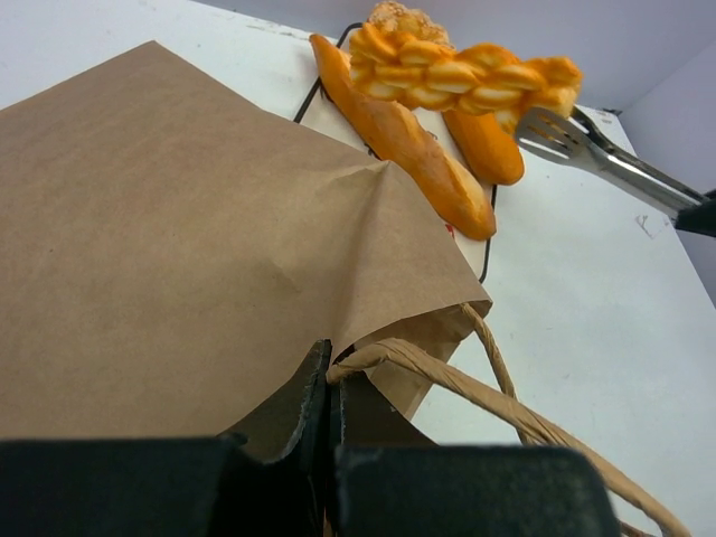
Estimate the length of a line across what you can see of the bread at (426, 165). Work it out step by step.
Actual span ≈ 30.2 cm
Edges: (314, 53), (494, 233)
Span in pixels = sqrt((494 - 314)^2 + (233 - 53)^2) = 255 px
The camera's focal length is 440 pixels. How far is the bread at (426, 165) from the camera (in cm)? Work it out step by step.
Distance from the camera = focal length * actual span / span in pixels = 440 * 30.2 / 255 = 52.1 cm
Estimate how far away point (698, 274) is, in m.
0.743
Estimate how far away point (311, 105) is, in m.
0.510
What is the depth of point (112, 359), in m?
0.219
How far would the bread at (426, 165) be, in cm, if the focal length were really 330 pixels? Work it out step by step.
Distance from the camera = focal length * actual span / span in pixels = 330 * 30.2 / 255 = 39.1 cm
